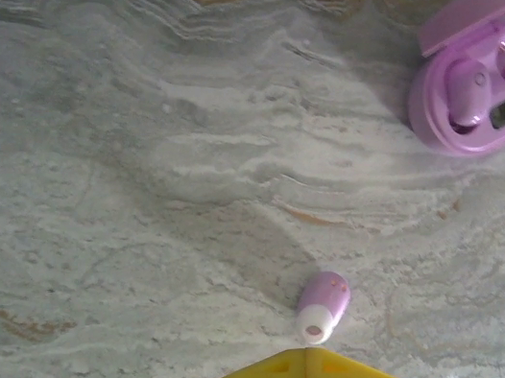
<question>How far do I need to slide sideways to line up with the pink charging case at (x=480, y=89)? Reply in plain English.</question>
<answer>Lining my fingers up with the pink charging case at (x=480, y=89) takes a sideways move of 59 millimetres to the right.</answer>
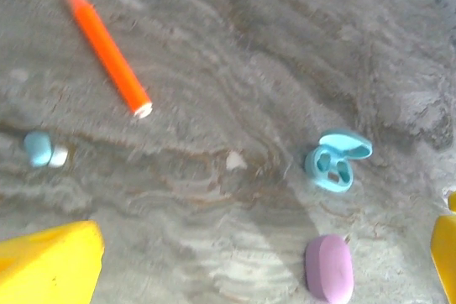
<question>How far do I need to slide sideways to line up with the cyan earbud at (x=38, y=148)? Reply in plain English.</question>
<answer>Lining my fingers up with the cyan earbud at (x=38, y=148) takes a sideways move of 146 millimetres to the left.</answer>
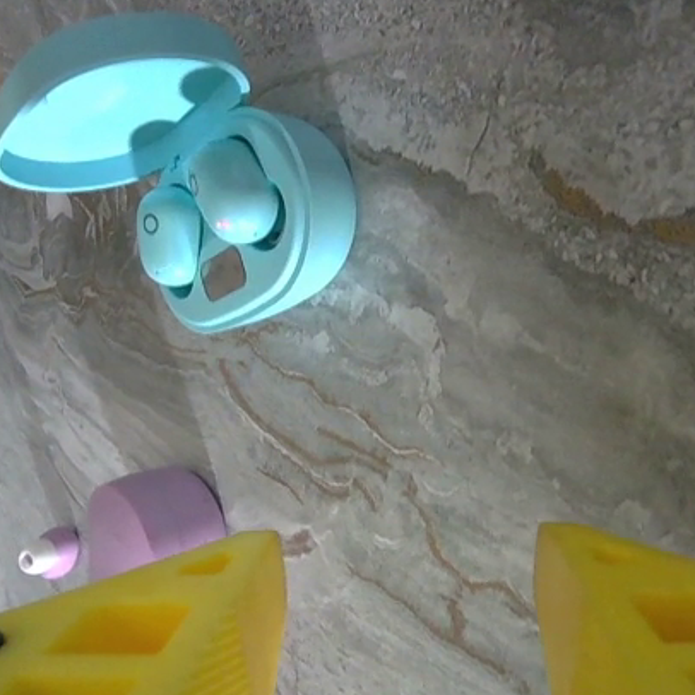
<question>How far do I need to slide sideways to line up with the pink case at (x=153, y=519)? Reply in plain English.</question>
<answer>Lining my fingers up with the pink case at (x=153, y=519) takes a sideways move of 64 millimetres to the left.</answer>
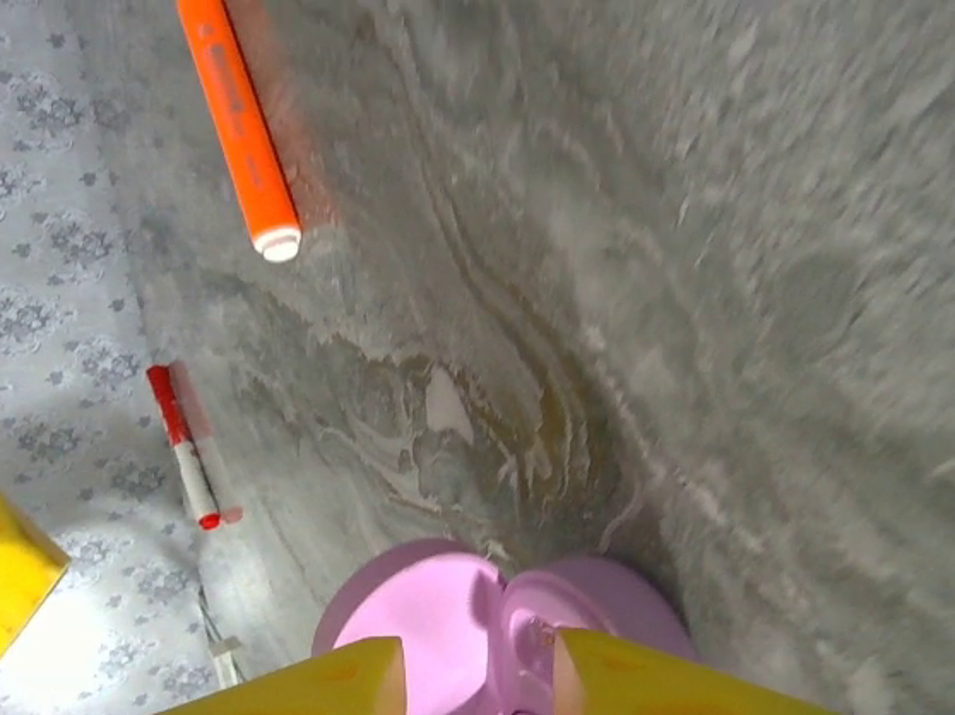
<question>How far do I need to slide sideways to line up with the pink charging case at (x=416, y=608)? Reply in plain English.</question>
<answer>Lining my fingers up with the pink charging case at (x=416, y=608) takes a sideways move of 11 millimetres to the left.</answer>
